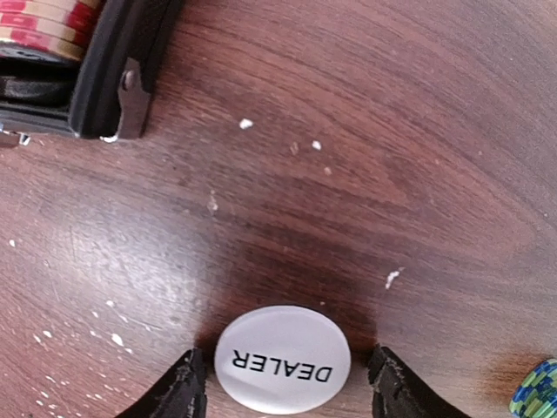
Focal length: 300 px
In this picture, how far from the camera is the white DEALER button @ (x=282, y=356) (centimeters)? Somewhere near 8.5 centimeters.
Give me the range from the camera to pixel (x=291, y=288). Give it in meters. Somewhere near 0.090 meters.
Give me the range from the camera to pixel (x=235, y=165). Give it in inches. About 3.3 inches.
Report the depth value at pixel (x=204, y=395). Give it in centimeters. That's 8.4 centimeters.
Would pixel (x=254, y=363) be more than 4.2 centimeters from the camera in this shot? Yes
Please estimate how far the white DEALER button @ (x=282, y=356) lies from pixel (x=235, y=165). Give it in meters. It's about 0.061 meters.
